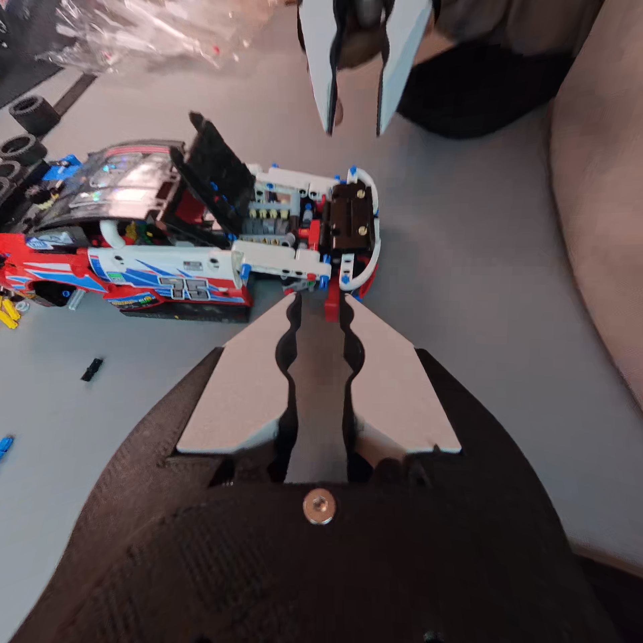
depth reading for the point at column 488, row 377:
7 inches
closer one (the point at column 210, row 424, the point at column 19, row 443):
the point at column 210, row 424
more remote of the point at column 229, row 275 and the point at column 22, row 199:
the point at column 22, row 199
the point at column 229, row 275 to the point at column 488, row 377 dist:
7 inches
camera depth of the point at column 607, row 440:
6 inches
